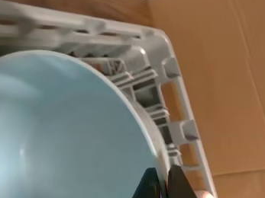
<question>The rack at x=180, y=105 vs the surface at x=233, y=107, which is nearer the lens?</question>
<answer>the rack at x=180, y=105</answer>
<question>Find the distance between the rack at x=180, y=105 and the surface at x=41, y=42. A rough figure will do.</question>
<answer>20 centimetres</answer>
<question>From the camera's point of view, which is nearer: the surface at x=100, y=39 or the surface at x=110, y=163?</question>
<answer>the surface at x=110, y=163</answer>
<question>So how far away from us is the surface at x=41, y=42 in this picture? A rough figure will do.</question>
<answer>25 centimetres</answer>
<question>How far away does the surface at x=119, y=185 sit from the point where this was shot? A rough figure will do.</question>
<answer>14 centimetres</answer>
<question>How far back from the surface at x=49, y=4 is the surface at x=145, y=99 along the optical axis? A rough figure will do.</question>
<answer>5 centimetres</answer>
